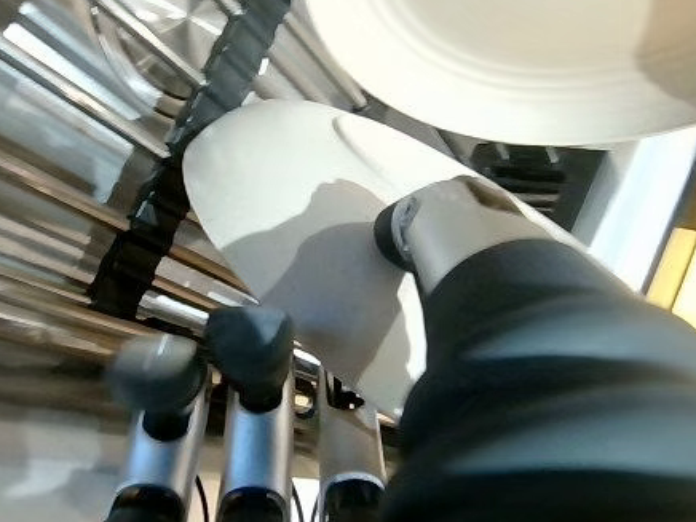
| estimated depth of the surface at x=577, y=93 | 237 mm |
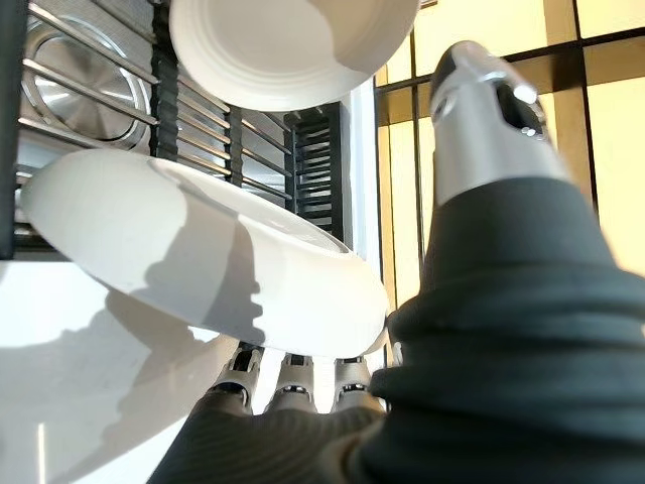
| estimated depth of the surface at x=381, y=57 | 272 mm |
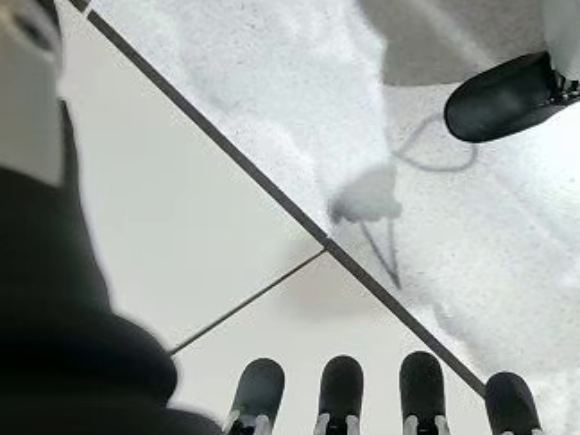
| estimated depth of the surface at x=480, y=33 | 549 mm |
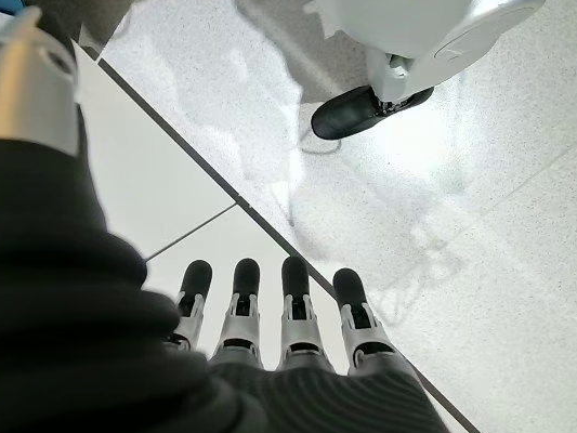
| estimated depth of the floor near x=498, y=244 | 568 mm |
